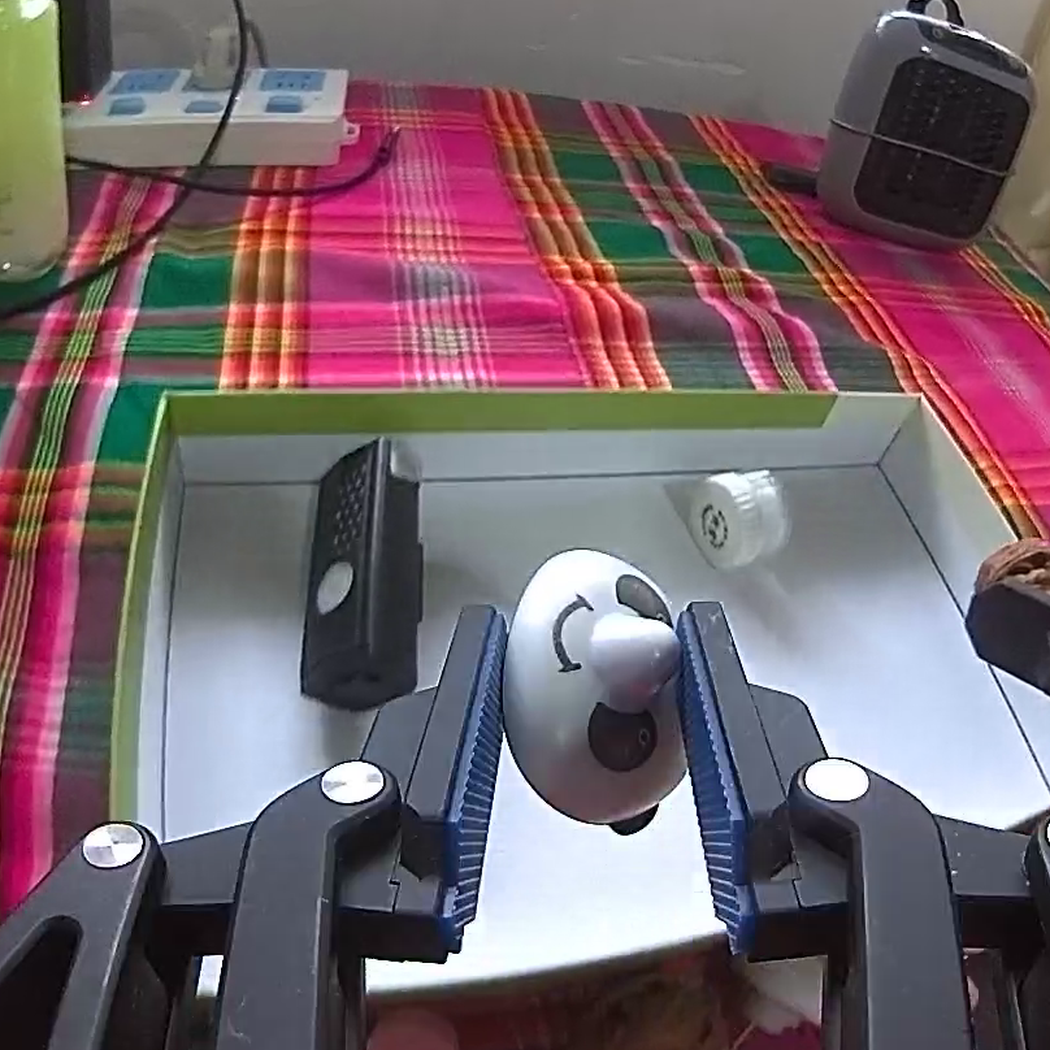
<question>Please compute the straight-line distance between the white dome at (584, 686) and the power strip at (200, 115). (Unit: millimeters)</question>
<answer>343 mm</answer>
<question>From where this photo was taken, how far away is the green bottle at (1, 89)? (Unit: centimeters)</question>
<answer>20.9 cm</answer>
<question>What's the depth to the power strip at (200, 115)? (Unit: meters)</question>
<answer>0.330 m</answer>
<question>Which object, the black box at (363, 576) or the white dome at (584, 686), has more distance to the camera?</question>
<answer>the black box</answer>
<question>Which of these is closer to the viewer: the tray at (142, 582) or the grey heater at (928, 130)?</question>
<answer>the tray</answer>
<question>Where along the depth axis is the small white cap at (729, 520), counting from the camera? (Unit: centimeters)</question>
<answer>22.1 cm</answer>
